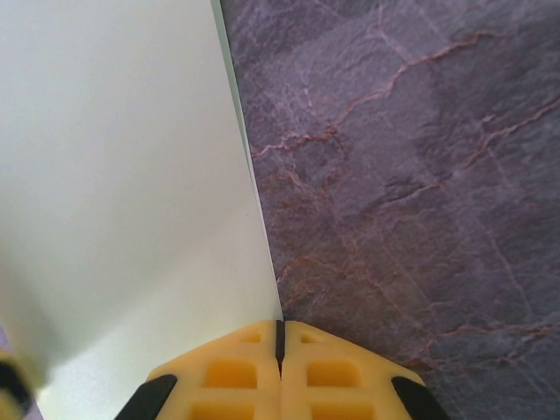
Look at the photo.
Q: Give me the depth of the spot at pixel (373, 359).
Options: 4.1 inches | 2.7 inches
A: 2.7 inches
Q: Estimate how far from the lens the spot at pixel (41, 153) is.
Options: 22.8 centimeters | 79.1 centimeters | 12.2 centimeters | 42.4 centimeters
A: 12.2 centimeters
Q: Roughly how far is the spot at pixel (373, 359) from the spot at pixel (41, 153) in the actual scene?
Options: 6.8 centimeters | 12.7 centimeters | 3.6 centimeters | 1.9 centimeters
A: 12.7 centimeters
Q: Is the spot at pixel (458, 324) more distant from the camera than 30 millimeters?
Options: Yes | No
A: Yes
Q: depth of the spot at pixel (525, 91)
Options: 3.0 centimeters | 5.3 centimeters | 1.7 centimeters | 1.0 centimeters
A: 5.3 centimeters
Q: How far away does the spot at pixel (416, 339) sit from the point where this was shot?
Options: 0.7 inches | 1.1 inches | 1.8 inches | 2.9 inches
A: 2.9 inches
